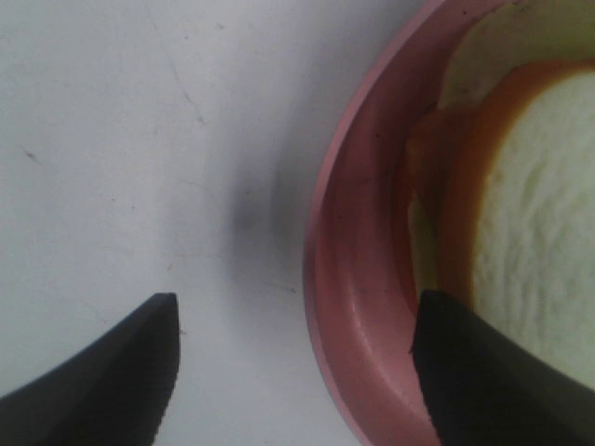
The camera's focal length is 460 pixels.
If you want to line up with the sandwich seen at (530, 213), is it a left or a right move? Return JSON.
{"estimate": "right"}

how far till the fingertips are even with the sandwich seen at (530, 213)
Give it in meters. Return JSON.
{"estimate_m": 0.01}

